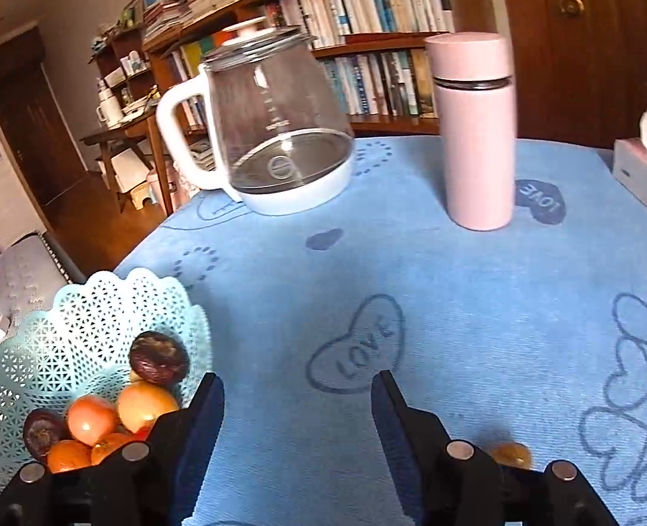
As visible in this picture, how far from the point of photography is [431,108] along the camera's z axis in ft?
3.27

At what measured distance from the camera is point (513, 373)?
191mm

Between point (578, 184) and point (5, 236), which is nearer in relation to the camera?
point (578, 184)

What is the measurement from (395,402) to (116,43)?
2.67 metres

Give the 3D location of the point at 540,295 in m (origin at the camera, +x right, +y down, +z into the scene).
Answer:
(0.155, 0.021, 0.227)

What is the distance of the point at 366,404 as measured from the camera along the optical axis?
20.0 centimetres

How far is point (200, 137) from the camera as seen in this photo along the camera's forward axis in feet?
6.20

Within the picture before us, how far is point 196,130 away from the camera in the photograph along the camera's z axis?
177.4 cm

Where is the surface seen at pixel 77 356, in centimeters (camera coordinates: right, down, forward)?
(-20.8, 7.7, 25.2)

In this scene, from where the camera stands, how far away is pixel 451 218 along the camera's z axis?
316mm

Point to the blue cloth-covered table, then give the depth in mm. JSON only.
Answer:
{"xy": [479, 310], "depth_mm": 232}

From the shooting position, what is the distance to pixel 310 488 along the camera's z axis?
0.546 feet

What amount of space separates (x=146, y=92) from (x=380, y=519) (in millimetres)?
2631

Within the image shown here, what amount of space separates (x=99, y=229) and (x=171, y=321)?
2.99m

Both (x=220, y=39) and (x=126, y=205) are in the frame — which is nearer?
(x=220, y=39)

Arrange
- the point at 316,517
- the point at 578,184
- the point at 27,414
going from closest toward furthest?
the point at 316,517 < the point at 27,414 < the point at 578,184

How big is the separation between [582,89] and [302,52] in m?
0.94

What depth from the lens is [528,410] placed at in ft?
0.56
